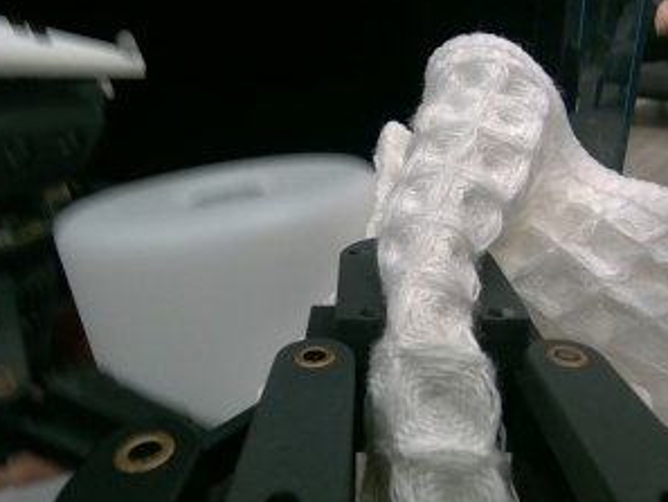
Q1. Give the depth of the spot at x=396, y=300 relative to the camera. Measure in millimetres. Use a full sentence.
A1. The range from the camera to the spot at x=396, y=300 is 78 mm.

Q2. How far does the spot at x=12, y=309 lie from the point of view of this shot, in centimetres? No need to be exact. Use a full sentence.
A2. In this image, the depth of the spot at x=12, y=309 is roughly 13 cm.

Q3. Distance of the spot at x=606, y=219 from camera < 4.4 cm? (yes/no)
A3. no

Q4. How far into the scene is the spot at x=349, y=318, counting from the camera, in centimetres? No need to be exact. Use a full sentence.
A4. The spot at x=349, y=318 appears at a camera distance of 8 cm.

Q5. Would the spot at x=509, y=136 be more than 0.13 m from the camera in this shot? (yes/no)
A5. no

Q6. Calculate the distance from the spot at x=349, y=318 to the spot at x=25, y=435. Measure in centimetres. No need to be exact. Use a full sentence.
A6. The estimated distance from the spot at x=25, y=435 to the spot at x=349, y=318 is 8 cm.

